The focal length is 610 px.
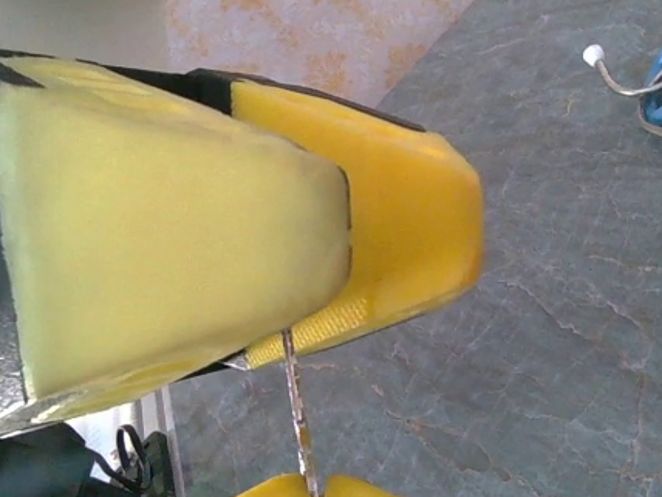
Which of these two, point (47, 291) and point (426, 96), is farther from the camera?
point (426, 96)

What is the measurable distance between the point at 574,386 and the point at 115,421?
45.9 cm

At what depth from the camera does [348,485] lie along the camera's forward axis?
85 mm

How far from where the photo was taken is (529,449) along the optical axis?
0.29m

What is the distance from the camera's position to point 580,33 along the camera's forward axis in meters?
0.45

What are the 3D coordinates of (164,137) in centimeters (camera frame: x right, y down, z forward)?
(-1.7, -1.1, 6.2)

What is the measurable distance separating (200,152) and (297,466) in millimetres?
361

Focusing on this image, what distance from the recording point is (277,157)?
0.06 meters

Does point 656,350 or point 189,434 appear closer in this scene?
point 656,350

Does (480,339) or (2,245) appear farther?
(480,339)

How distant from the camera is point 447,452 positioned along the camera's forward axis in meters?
0.32

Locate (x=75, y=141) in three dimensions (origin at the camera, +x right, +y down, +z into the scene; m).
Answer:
(-0.026, -0.011, 0.062)

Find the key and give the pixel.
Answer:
[300,409]

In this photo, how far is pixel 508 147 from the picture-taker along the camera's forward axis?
432 mm

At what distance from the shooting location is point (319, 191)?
0.06 m

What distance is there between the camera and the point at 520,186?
0.40m

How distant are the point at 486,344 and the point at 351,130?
273mm

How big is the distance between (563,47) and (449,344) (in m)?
0.25
